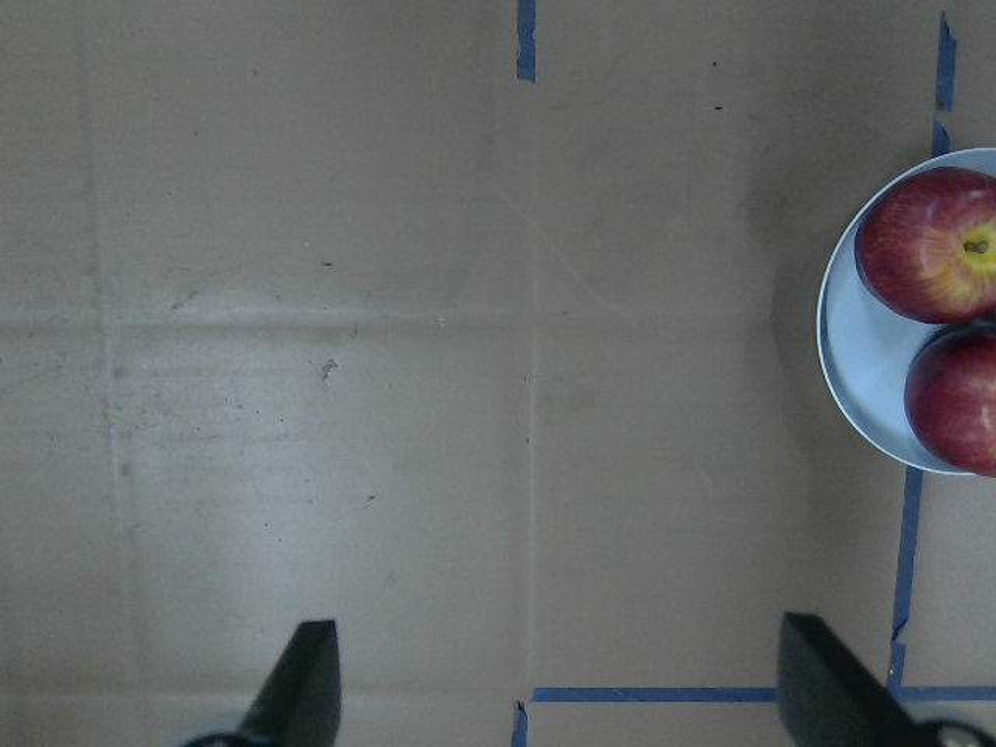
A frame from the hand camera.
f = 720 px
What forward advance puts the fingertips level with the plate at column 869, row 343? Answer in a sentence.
The along-axis distance from the fingertips to the plate at column 869, row 343 works out to 26.2 centimeters.
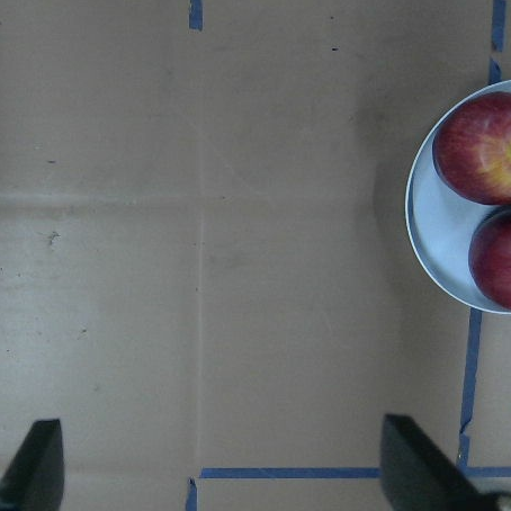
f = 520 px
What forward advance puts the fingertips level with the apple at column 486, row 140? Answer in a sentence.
The along-axis distance from the fingertips to the apple at column 486, row 140 works out to 19.9 centimeters.
